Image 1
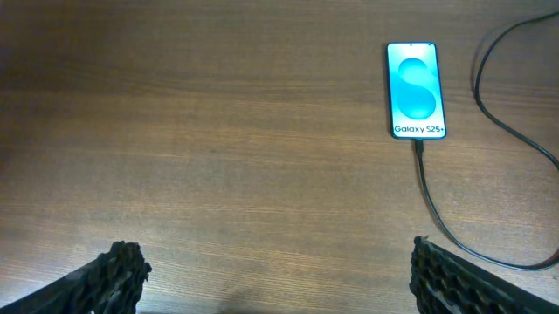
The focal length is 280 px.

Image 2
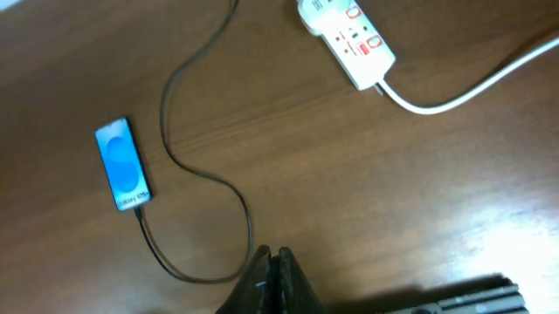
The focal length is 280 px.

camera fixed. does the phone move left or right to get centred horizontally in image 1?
left
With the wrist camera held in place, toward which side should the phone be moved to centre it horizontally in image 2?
right
